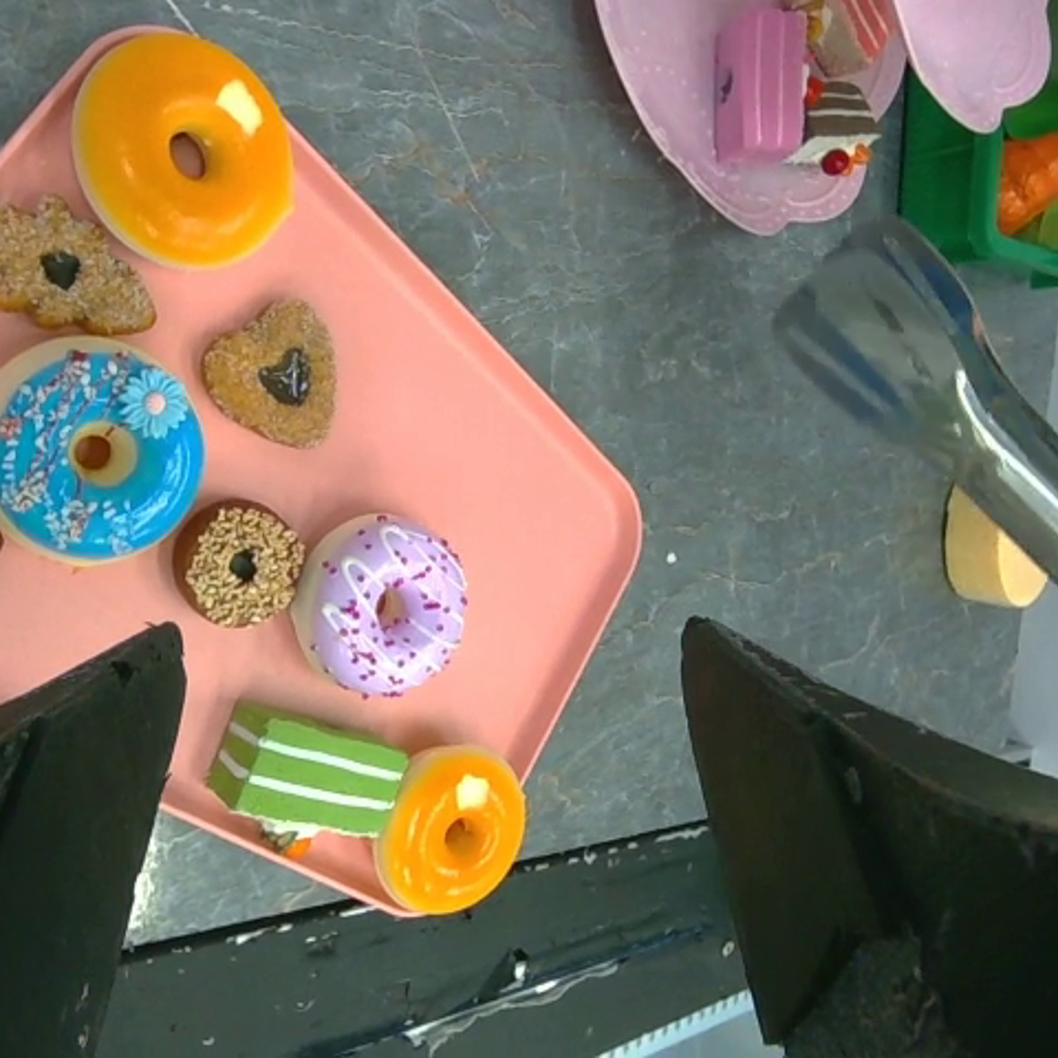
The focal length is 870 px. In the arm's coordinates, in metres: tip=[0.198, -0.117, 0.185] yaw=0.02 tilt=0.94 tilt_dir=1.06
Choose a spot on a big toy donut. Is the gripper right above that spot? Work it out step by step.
Big toy donut: at (159, 89)
Spot straight below the gripper: (136, 550)
Offset right in the picture ≈ 0.002 m
Offset up in the picture ≈ 0.140 m
Picture right, in the arm's axes = (cos(yaw), sin(yaw)) = (cos(0.02), sin(0.02)) = (1.000, 0.020)
Picture up, in the arm's axes = (-sin(yaw), cos(yaw)) = (-0.020, 1.000)
Move = offset right × picture right + offset up × picture up = 0.002 × (1.000, 0.020) + 0.140 × (-0.020, 1.000) = (-0.001, 0.140) m
Target = tip + move = (0.198, -0.117) + (-0.001, 0.140) = (0.197, 0.023) m
Distance to move = √((-0.001)² + 0.140²) = 0.140 m
Lined up (within 0.02 m)? 0.140 ≥ 0.02, so no
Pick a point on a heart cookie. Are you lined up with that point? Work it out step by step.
Heart cookie: at (267, 373)
Spot straight below the gripper: (136, 550)
Offset right in the picture ≈ 0.045 m
Offset up in the picture ≈ 0.061 m
Picture right, in the arm's axes = (cos(yaw), sin(yaw)) = (cos(0.02), sin(0.02)) = (1.000, 0.020)
Picture up, in the arm's axes = (-sin(yaw), cos(yaw)) = (-0.020, 1.000)
Move = offset right × picture right + offset up × picture up = 0.045 × (1.000, 0.020) + 0.061 × (-0.020, 1.000) = (0.044, 0.062) m
Target = tip + move = (0.198, -0.117) + (0.044, 0.062) = (0.242, -0.055) m
Distance to move = √(0.044² + 0.062²) = 0.076 m
Lined up (within 0.02 m)? 0.076 ≥ 0.02, so no
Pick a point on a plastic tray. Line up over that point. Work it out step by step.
Plastic tray: at (444, 439)
Spot straight below the gripper: (136, 550)
Offset right in the picture ≈ 0.129 m
Offset up in the picture ≈ 0.038 m
Picture right, in the arm's axes = (cos(yaw), sin(yaw)) = (cos(0.02), sin(0.02)) = (1.000, 0.020)
Picture up, in the arm's axes = (-sin(yaw), cos(yaw)) = (-0.020, 1.000)
Move = offset right × picture right + offset up × picture up = 0.129 × (1.000, 0.020) + 0.038 × (-0.020, 1.000) = (0.128, 0.041) m
Target = tip + move = (0.198, -0.117) + (0.128, 0.041) = (0.326, -0.076) m
Distance to move = √(0.128² + 0.041²) = 0.134 m
Lined up before the move (within 0.02 m)? 0.134 ≥ 0.02, so no
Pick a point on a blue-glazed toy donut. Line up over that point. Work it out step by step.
Blue-glazed toy donut: at (82, 430)
Spot straight below the gripper: (136, 550)
Offset right in the picture ≈ -0.020 m
Offset up in the picture ≈ 0.040 m
Picture right, in the arm's axes = (cos(yaw), sin(yaw)) = (cos(0.02), sin(0.02)) = (1.000, 0.020)
Picture up, in the arm's axes = (-sin(yaw), cos(yaw)) = (-0.020, 1.000)
Move = offset right × picture right + offset up × picture up = -0.020 × (1.000, 0.020) + 0.040 × (-0.020, 1.000) = (-0.021, 0.040) m
Target = tip + move = (0.198, -0.117) + (-0.021, 0.040) = (0.177, -0.077) m
Distance to move = √((-0.021)² + 0.040²) = 0.045 m
Lined up before the move (within 0.02 m)? 0.045 ≥ 0.02, so no
